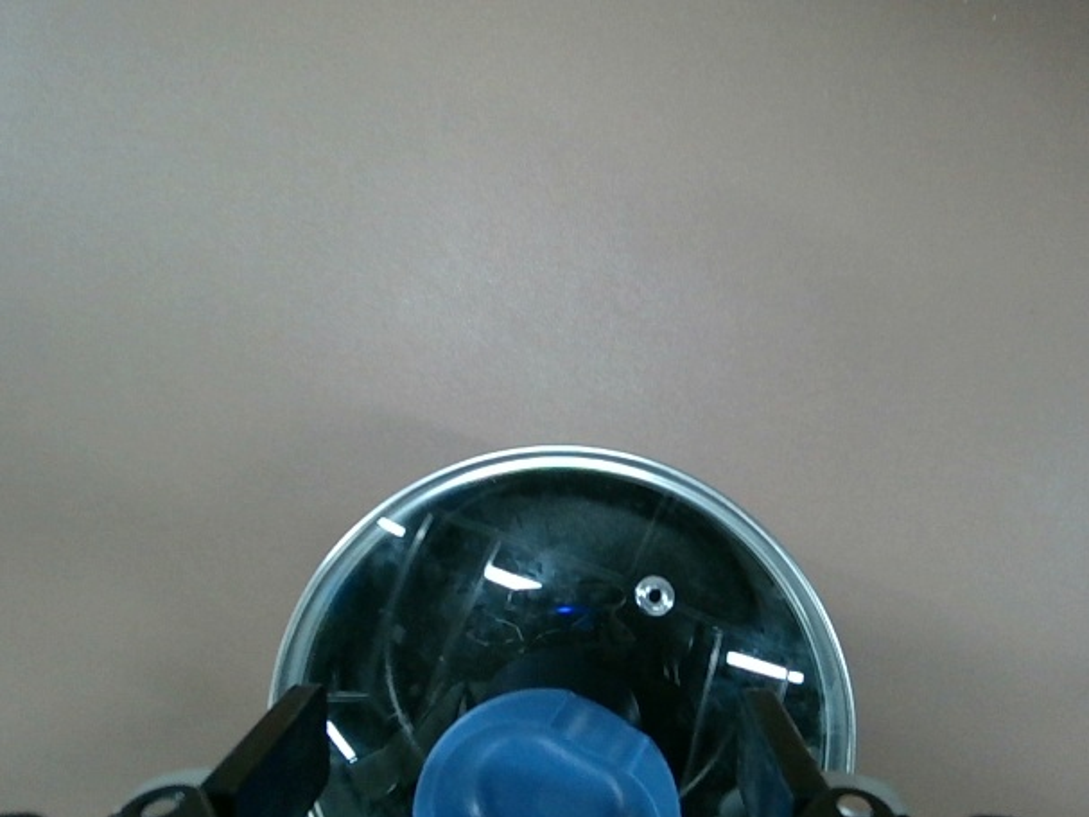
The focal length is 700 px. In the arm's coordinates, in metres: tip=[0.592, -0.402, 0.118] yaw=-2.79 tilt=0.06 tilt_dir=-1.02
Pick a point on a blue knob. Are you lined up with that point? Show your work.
Blue knob: pixel (549, 789)
Spot straight below the gripper: (536, 701)
Offset right in the image ≈ 0.003 m
Offset up in the image ≈ -0.018 m
Image right, in the arm's axes = (cos(yaw), sin(yaw)) = (cos(-2.79), sin(-2.79)) = (-0.939, -0.344)
Image up, in the arm's axes = (-sin(yaw), cos(yaw)) = (0.344, -0.939)
Move = offset right × image right + offset up × image up = 0.003 × (-0.939, -0.344) + (-0.018) × (0.344, -0.939) = (-0.009, 0.016) m
Target = tip + move = (0.592, -0.402) + (-0.009, 0.016) = (0.583, -0.386) m
Distance to move = √((-0.009)² + 0.016²) = 0.018 m
Lined up (within 0.02 m)? 0.018 < 0.02, so yes
